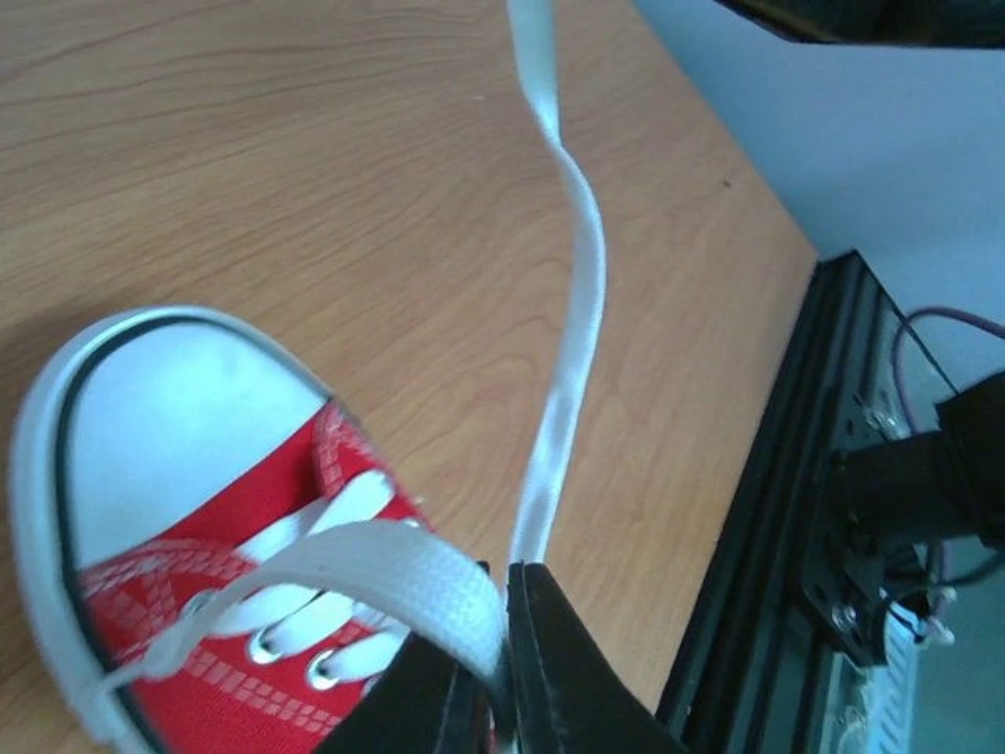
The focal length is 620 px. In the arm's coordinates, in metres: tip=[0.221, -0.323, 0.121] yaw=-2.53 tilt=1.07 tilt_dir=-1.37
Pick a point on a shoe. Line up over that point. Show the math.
Shoe: at (179, 451)
Where the gripper would land: (327, 640)
Offset right in the image ≈ -0.043 m
Offset up in the image ≈ 0.036 m
Image right, in the arm's axes = (cos(yaw), sin(yaw)) = (cos(-2.53), sin(-2.53)) = (-0.819, -0.574)
Image up, in the arm's axes = (-sin(yaw), cos(yaw)) = (0.574, -0.819)
Move = offset right × image right + offset up × image up = -0.043 × (-0.819, -0.574) + 0.036 × (0.574, -0.819) = (0.056, -0.005) m
New position = tip + move = (0.221, -0.323) + (0.056, -0.005) = (0.277, -0.328) m
Length of the move = √(0.056² + (-0.005)²) = 0.056 m
Lined up before the move (within 0.02 m)? 0.056 ≥ 0.02, so no
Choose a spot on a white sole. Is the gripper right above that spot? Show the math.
White sole: at (68, 655)
Where the gripper would land: (327, 640)
Offset right in the image ≈ -0.051 m
Offset up in the image ≈ -0.005 m
Image right, in the arm's axes = (cos(yaw), sin(yaw)) = (cos(-2.53), sin(-2.53)) = (-0.819, -0.574)
Image up, in the arm's axes = (-sin(yaw), cos(yaw)) = (0.574, -0.819)
Move = offset right × image right + offset up × image up = -0.051 × (-0.819, -0.574) + (-0.005) × (0.574, -0.819) = (0.039, 0.033) m
New position = tip + move = (0.221, -0.323) + (0.039, 0.033) = (0.260, -0.290) m
Length of the move = √(0.039² + 0.033²) = 0.051 m
Lined up (within 0.02 m)? 0.051 ≥ 0.02, so no
